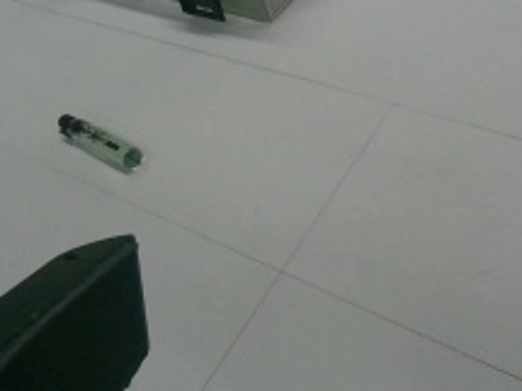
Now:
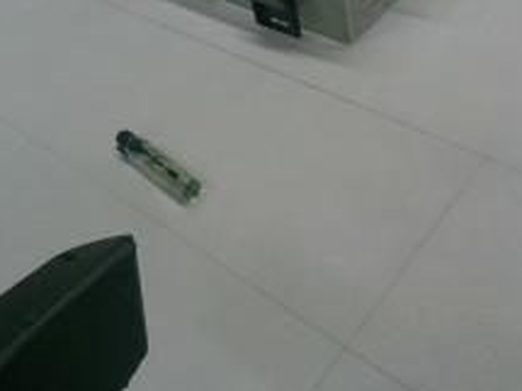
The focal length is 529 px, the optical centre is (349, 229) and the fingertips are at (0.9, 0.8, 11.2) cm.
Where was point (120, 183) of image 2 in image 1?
[65, 162]
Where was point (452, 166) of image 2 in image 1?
[365, 114]
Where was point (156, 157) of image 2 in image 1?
[96, 133]
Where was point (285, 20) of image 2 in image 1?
[209, 7]
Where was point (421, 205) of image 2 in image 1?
[340, 149]
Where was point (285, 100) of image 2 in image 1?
[214, 76]
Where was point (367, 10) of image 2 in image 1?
out of view
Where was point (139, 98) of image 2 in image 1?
[77, 87]
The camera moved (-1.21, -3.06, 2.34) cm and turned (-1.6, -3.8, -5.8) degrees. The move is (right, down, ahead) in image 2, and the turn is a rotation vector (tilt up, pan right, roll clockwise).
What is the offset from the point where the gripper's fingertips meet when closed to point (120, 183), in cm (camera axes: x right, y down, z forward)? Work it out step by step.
In image 1: (65, 162)
Lens distortion: small
Without the rotation = (65, 162) rotated by (1.6, 3.8, 5.8) degrees = (116, 123)
Disparity in y = 123 − 183 = -60 px
Pixels from centre = 123 − 229 = -106 px
Depth = (focal length × move down − pixels from centre × move ahead) / disparity = (529 × (-3.06) − (-106) × 2.34) / (-60) = (-1618.74 − (-248.04)) / (-60) = -1370.7 / (-60) = 22.8 cm
Right of the camera = (x − centre x) × depth / focal length = (120 − 349) × 22.8 / 529 = -9.9 cm
Down from the camera = (y − centre y) × depth / focal length = (183 − 229) × 22.8 / 529 = -2.0 cm
Offset = (right, down, depth) − fingertips = (-9.9, -2.0, 22.8) − (0.9, 0.8, 11.2) = (-10.8, -2.8, 11.6) cm
Would closing now pinch that exact spot? no
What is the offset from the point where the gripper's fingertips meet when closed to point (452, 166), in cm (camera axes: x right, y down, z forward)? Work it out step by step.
In image 1: (365, 114)
Lens distortion: small
Without the rotation = (365, 114) rotated by (1.6, 3.8, 5.8) degrees = (413, 102)
Disparity in y = 102 − 166 = -64 px
Pixels from centre = 102 − 229 = -127 px
Depth = (focal length × move down − pixels from centre × move ahead) / disparity = (529 × (-3.06) − (-127) × 2.34) / (-64) = (-1618.74 − (-297.18)) / (-64) = -1321.56 / (-64) = 20.6 cm
Right of the camera = (x − centre x) × depth / focal length = (452 − 349) × 20.6 / 529 = 4.0 cm
Down from the camera = (y − centre y) × depth / focal length = (166 − 229) × 20.6 / 529 = -2.5 cm
Offset = (right, down, depth) − fingertips = (4.0, -2.5, 20.6) − (0.9, 0.8, 11.2) = (3.1, -3.3, 9.4) cm
Would closing now pinch that exact spot? no
